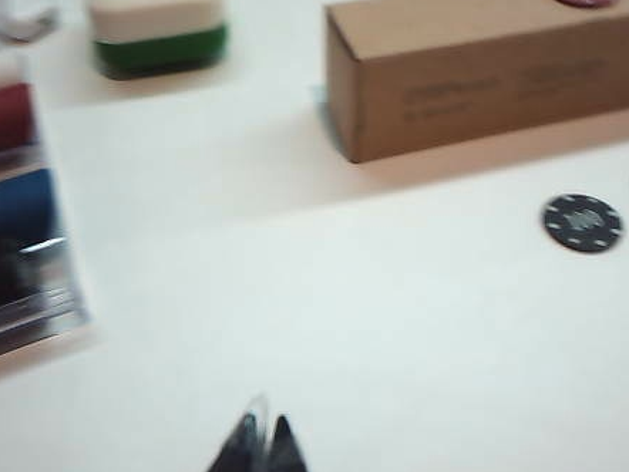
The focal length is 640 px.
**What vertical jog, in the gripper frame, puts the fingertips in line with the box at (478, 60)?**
Move 0.029 metres down.

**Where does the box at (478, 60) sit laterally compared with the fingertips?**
It's 0.087 metres to the right.

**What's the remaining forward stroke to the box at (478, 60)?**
0.265 metres or so.

